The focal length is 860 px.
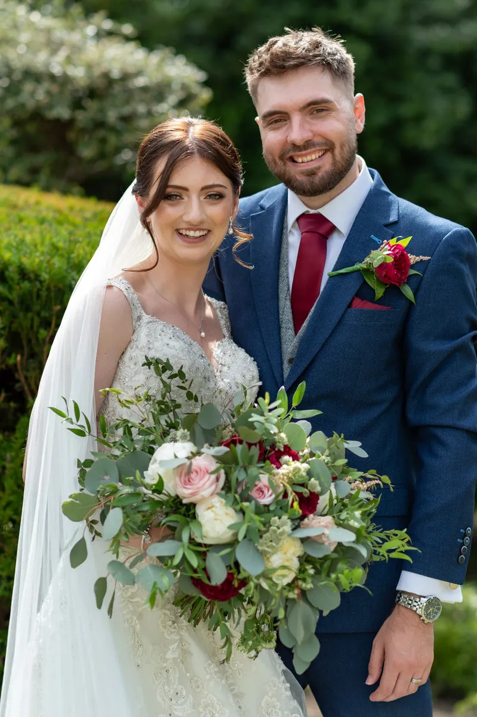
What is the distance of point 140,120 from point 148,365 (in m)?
4.55

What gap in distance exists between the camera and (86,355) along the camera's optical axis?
2619 millimetres

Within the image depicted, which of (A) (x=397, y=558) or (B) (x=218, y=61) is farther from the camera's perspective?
(B) (x=218, y=61)

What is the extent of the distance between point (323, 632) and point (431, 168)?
272 inches

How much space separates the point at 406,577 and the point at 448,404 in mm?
573

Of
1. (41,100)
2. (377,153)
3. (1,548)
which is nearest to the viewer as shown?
(1,548)

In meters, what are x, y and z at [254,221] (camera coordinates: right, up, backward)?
(0.06, 0.51, -3.22)

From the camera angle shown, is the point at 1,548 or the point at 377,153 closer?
the point at 1,548

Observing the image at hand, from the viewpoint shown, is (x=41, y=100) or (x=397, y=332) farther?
(x=41, y=100)

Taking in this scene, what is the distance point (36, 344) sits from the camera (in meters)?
3.47

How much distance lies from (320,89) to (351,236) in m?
0.52

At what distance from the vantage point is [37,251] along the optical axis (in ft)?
11.4

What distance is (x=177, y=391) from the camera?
2.73m

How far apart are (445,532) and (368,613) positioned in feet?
1.22

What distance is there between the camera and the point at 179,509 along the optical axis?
7.17ft

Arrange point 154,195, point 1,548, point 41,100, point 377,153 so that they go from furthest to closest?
point 377,153 > point 41,100 > point 1,548 > point 154,195

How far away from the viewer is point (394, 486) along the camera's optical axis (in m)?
2.87

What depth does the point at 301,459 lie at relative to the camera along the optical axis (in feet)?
7.46

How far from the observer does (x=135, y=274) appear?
2922mm

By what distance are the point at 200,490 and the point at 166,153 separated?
1.22 metres

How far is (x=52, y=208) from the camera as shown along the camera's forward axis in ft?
15.6

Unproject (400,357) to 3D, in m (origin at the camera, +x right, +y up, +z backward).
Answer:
(0.55, 0.00, -2.88)

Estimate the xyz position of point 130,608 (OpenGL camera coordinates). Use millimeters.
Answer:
(-326, -753, -2586)
